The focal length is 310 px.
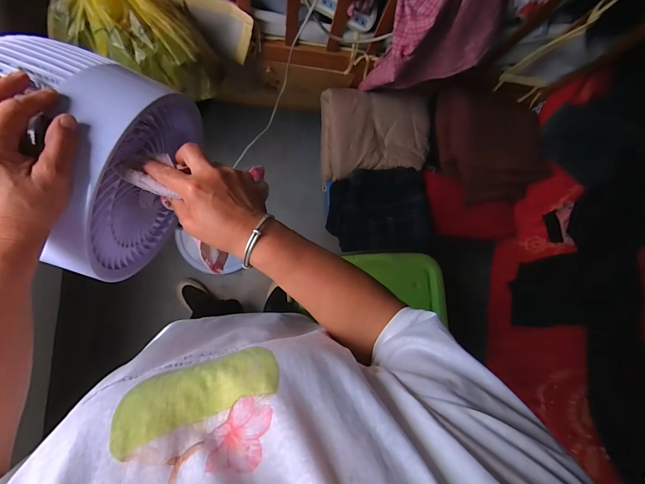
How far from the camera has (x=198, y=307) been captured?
3.930 feet

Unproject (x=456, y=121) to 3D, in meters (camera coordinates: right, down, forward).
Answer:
(0.383, -0.346, 0.899)

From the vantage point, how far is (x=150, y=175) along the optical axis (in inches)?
12.62

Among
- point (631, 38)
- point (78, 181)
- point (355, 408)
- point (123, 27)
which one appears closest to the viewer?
point (355, 408)

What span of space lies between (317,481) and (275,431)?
1.58 inches

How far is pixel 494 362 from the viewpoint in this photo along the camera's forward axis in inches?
41.02

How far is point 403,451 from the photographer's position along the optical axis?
0.585ft

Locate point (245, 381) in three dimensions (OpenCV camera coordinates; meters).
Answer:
(-0.055, 0.101, 0.225)

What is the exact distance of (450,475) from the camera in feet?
0.551

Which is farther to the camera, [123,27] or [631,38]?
[631,38]

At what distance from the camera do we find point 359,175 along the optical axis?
2.943 ft

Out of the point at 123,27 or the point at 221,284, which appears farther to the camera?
the point at 221,284

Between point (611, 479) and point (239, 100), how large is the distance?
160.2 cm

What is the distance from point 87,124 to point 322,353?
301 mm

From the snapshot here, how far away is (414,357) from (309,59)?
893 millimetres

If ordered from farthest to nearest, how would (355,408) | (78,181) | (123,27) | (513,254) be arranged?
(513,254) > (123,27) > (78,181) > (355,408)

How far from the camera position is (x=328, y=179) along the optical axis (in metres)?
0.959

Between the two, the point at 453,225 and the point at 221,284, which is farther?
the point at 221,284

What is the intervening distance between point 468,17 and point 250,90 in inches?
26.74

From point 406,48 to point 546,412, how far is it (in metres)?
1.063

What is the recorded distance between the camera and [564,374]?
0.866 meters

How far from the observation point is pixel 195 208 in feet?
0.987

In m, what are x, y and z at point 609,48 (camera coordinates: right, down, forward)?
(0.661, -0.445, 0.721)
